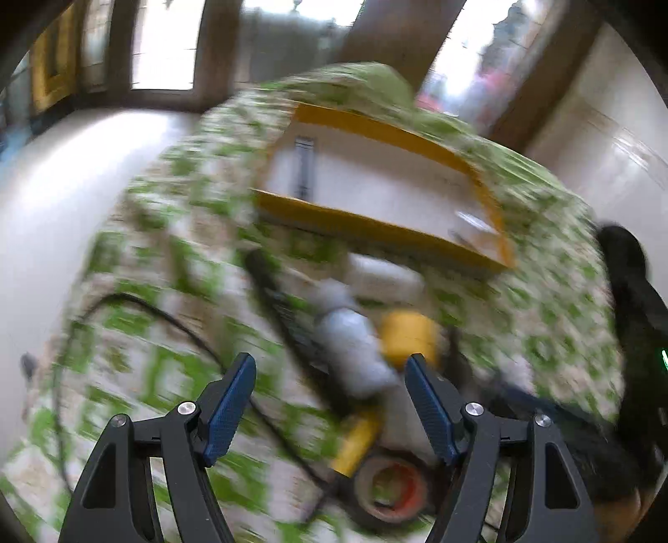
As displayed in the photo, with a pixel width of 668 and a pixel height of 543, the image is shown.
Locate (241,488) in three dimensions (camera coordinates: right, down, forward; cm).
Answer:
(-4.9, 11.1, 10.4)

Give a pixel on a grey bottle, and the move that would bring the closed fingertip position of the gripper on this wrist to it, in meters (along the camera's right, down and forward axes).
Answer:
[351, 347], offset (0.014, 0.003, 0.028)

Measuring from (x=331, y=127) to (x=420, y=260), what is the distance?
0.710 feet

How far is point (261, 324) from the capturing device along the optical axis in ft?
0.530

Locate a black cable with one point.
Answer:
(167, 318)

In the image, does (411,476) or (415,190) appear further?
(415,190)

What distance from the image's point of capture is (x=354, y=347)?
0.159 m

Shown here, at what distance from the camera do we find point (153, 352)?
126 millimetres

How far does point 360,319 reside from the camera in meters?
0.170

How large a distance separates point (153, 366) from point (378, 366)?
0.465 ft

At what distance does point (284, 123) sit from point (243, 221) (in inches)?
6.22

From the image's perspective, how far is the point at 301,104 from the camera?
10.61 inches

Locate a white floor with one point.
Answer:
(63,188)

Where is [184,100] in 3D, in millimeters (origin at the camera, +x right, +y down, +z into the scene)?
(-868, -1120, 1033)

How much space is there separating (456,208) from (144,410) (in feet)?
1.323

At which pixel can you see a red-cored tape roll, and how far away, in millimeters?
(390, 489), 138 millimeters

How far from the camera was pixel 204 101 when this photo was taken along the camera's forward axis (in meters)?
1.053

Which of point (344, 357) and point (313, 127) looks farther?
point (313, 127)

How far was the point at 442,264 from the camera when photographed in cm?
24.8

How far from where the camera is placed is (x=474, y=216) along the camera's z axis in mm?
324

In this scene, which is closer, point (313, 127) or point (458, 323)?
point (458, 323)
